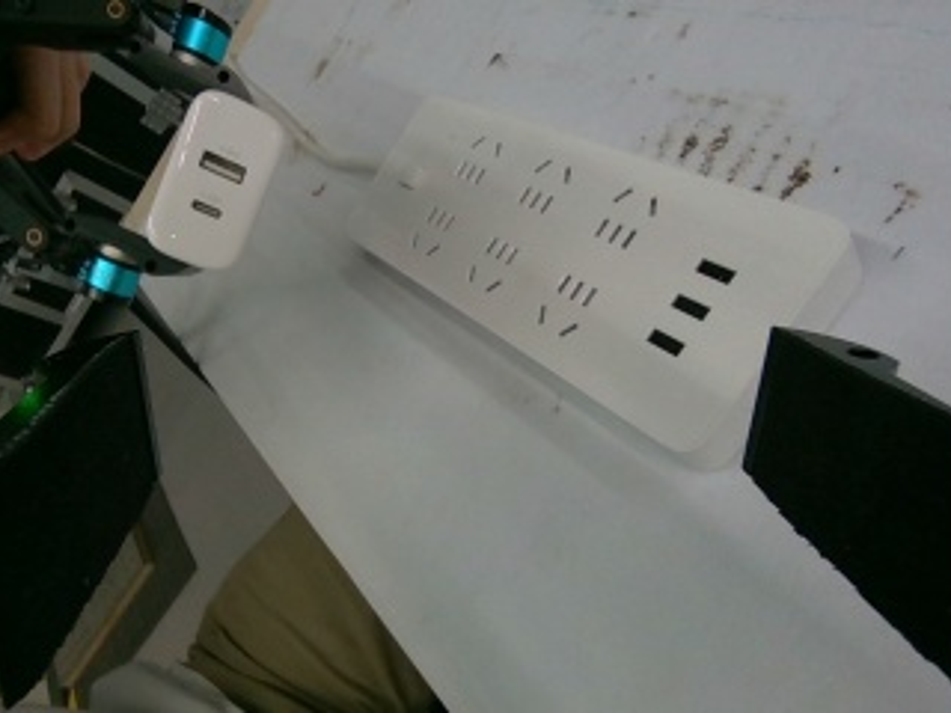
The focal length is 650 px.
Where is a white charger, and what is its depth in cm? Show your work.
Pixel: (194, 206)
Opposite edges: (171, 253), (258, 107)
Size in the image = √((258 − 171)² + (253 − 107)²) = 170 px
Physical size ≈ 4.7 cm
Distance = focal length × physical size / size in the image = 650 × 4.7 / 170 = 18.0 cm
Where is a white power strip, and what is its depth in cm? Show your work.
Pixel: (634, 268)
Opposite edges: (532, 356), (659, 166)
Size in the image = √((659 − 532)² + (356 − 166)²) = 229 px
Physical size ≈ 8.4 cm
Distance = focal length × physical size / size in the image = 650 × 8.4 / 229 = 23.8 cm
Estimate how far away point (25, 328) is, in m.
1.895
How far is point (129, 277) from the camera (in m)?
0.198
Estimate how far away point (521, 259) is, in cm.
26.4
